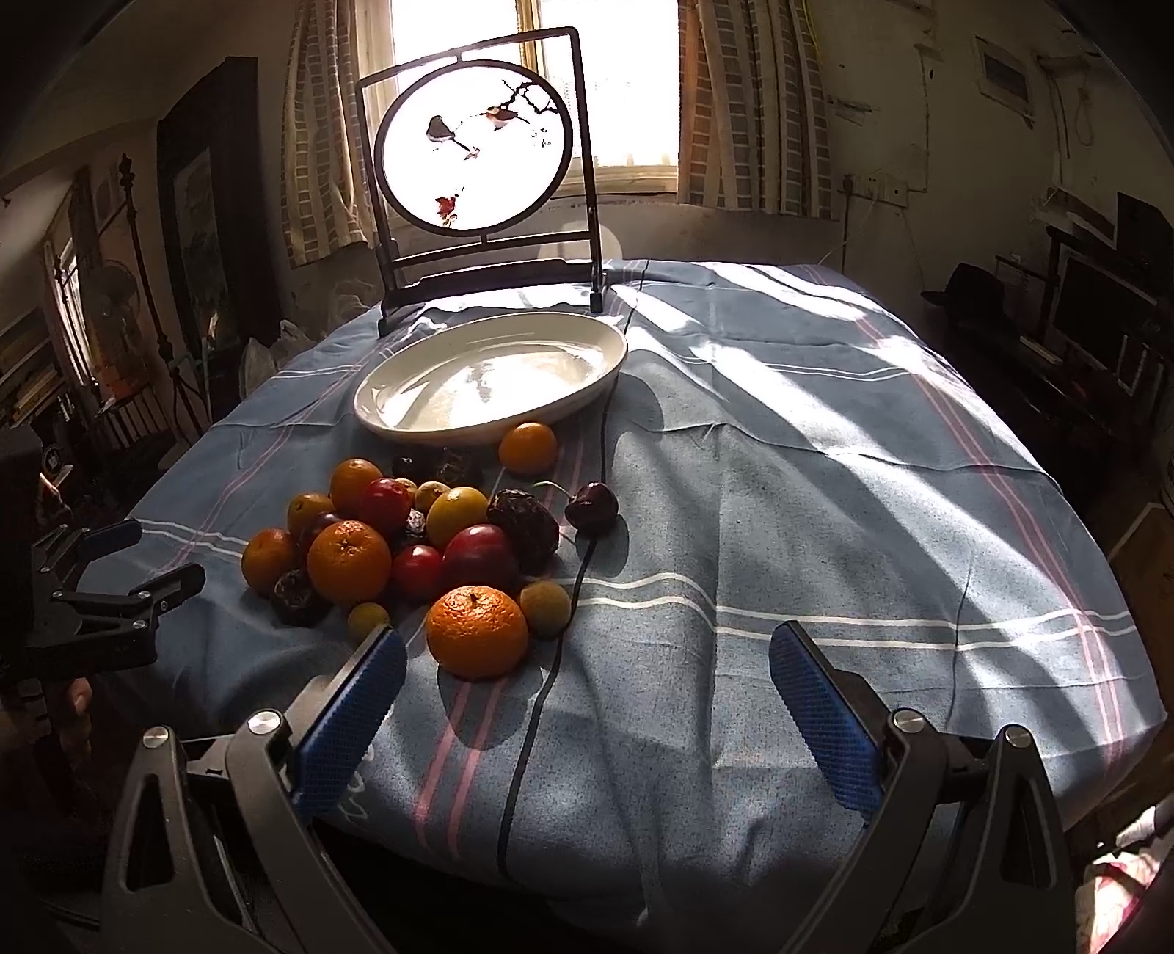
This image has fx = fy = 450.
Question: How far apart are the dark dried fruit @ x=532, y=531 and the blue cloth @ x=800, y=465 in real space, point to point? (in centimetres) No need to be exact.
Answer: 19 centimetres.

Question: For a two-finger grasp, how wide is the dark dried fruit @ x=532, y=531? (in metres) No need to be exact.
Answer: 0.02 metres.

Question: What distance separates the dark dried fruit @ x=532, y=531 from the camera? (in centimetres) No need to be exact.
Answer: 22 centimetres.

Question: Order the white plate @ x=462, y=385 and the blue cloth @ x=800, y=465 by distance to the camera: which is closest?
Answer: The blue cloth.

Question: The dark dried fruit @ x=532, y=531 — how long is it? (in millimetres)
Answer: 42 millimetres.

